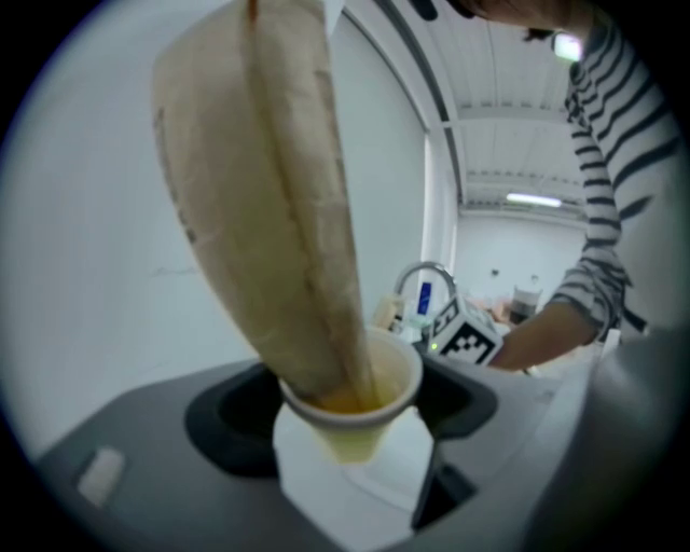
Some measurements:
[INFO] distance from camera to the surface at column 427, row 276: 156.2 centimetres
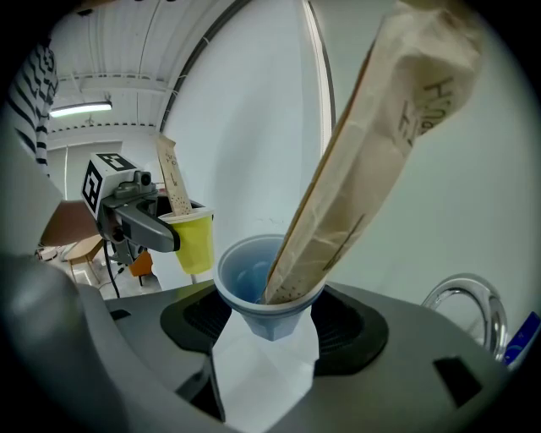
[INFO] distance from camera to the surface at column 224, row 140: 44.7 centimetres
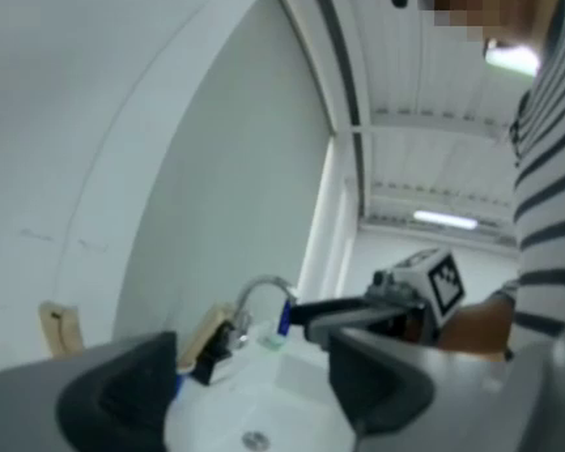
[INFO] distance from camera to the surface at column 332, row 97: 156.6 centimetres
